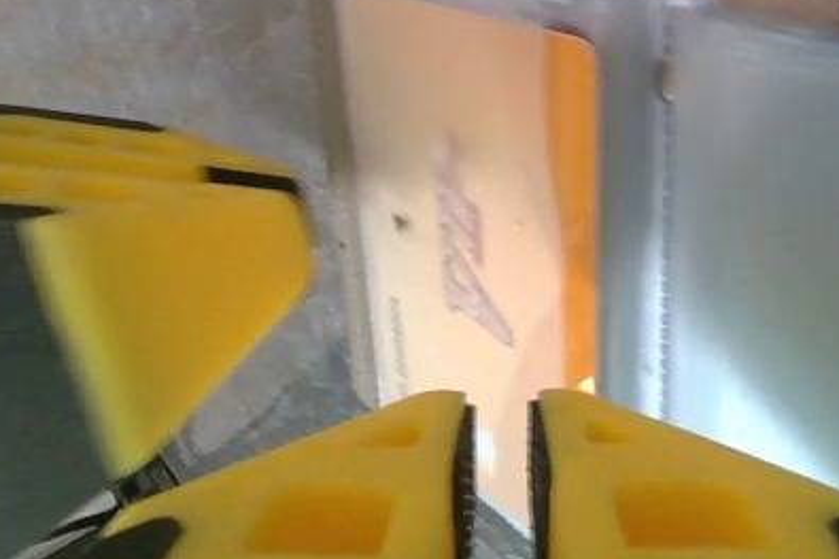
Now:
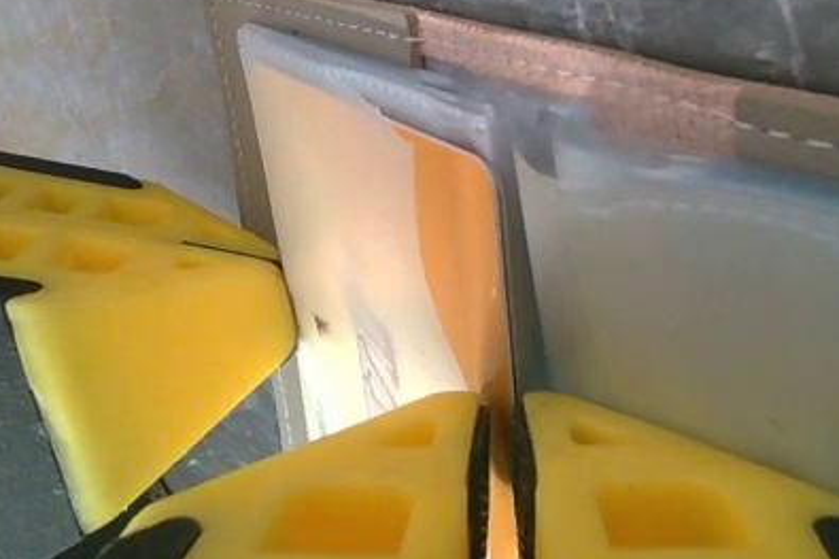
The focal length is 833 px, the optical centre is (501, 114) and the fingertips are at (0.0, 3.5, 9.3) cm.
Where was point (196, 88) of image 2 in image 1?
[292, 49]
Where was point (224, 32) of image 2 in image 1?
out of view
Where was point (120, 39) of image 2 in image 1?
[205, 18]
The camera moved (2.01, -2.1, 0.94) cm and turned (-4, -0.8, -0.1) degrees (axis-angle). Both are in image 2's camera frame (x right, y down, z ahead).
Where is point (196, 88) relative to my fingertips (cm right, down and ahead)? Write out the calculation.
Match in image 1: (292, 49)
Lens distortion: small
Without the rotation = (292, 49) rotated by (4, 0.8, 0.1) degrees = (303, -10)
Disparity in x = 303 - 196 = 107 px
Pixels from centre = 303 - 501 = -198 px
Depth = (focal length * move right - pixels from centre * move ahead) / disparity = (833 * 2.01 - (-198) * 0.94) / 107 = (1674.33 - (-186.12)) / 107 = 1860.45 / 107 = 17.4 cm
Right of the camera = (x - centre x) * depth / focal length = (196 - 501) * 17.4 / 833 = -6.4 cm
Down from the camera = (y - centre y) * depth / focal length = (88 - 114) * 17.4 / 833 = -0.5 cm
From the fingertips = (right, down, depth) - fingertips = (-6.4, -0.5, 17.4) - (0.0, 3.5, 9.3) = (-6.4, -4.0, 8.1) cm
Between the fingers? no
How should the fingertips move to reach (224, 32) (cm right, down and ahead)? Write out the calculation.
Match in image 1: out of view, so can't triangulate
Depth: about 14.1 cm
Right of the camera = (x - centre x) * depth / focal length = (224 - 501) * 14.1 / 833 = -4.7 cm
Down from the camera = (y - centre y) * depth / focal length = (32 - 114) * 14.1 / 833 = -1.4 cm
From the fingertips = (right, down, depth) - fingertips = (-4.7, -1.4, 14.1) - (0.0, 3.5, 9.3) = (-4.7, -4.9, 4.8) cm
Between the fingers? no
